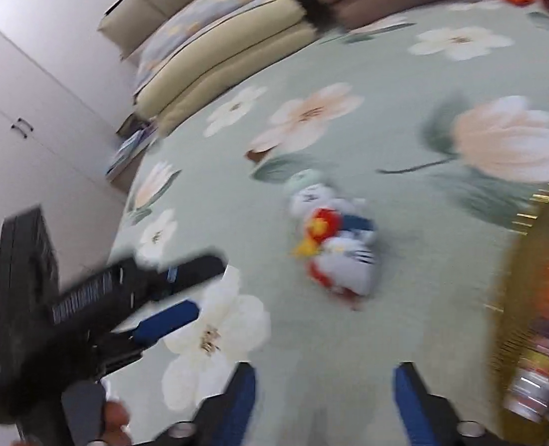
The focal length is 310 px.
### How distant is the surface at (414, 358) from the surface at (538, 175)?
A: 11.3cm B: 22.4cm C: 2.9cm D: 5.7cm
B

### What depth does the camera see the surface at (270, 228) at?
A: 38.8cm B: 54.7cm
A

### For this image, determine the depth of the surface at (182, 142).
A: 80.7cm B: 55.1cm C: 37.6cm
A

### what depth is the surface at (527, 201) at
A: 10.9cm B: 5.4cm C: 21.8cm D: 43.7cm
C

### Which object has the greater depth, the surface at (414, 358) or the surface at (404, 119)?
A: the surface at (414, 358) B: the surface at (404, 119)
B

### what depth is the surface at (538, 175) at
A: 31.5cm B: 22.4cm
B

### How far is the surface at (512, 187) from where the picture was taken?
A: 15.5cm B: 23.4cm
B

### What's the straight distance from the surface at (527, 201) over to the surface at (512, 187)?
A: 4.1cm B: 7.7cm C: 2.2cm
C

